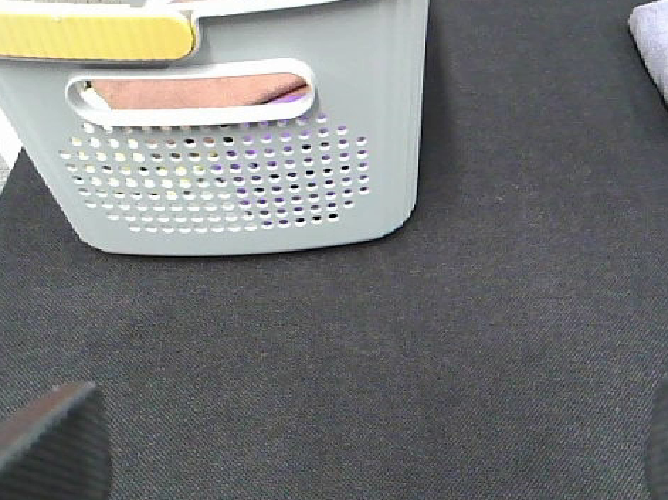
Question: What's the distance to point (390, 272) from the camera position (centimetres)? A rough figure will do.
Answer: 44 centimetres

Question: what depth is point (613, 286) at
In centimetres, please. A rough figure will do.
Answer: 41 centimetres

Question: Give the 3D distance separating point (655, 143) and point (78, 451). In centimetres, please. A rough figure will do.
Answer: 48 centimetres

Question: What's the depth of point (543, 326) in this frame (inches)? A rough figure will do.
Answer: 16 inches

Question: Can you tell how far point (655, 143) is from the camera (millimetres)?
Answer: 489 millimetres

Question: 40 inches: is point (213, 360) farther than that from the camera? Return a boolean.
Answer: False

